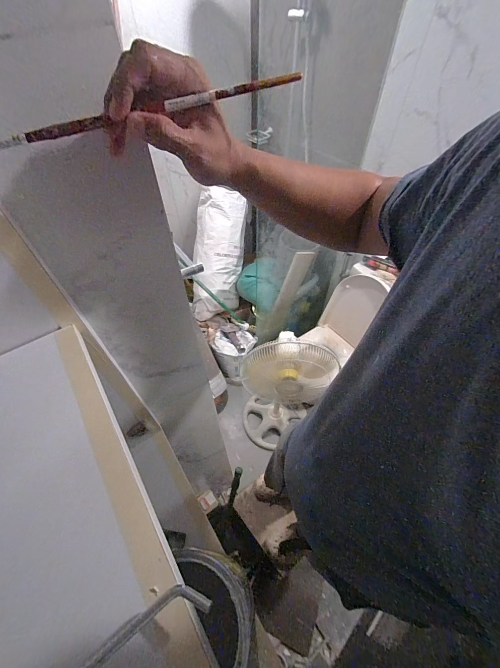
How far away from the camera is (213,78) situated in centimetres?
177.2

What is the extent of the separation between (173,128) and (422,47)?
4.361ft

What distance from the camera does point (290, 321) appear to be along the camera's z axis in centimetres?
199.4

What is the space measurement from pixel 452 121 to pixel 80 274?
1395 millimetres

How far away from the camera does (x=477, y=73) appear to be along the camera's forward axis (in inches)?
40.57

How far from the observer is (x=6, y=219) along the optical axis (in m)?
0.27

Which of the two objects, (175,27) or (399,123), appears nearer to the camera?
(399,123)

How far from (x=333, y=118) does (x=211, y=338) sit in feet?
4.36

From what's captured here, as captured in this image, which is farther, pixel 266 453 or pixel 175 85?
pixel 266 453

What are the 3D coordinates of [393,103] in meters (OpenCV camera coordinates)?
(0.556, -0.888, 1.241)

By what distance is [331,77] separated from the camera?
1.40 meters

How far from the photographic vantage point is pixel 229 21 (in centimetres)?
155.8

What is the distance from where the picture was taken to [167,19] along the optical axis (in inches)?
58.12

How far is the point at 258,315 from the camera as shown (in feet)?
6.24

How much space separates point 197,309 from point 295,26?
4.526 ft

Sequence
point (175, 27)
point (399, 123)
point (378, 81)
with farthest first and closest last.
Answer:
point (175, 27), point (378, 81), point (399, 123)

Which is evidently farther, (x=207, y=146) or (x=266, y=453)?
(x=266, y=453)

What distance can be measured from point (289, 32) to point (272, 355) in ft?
4.48

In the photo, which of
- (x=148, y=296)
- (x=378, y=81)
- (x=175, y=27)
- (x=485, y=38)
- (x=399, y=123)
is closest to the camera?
(x=148, y=296)

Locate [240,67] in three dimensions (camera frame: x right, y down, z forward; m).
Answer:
(-0.069, -1.490, 1.756)

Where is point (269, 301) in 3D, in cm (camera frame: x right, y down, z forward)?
(11.6, -18.0, 187.1)

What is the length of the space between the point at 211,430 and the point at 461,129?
1768mm

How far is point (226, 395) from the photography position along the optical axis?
189.6 centimetres
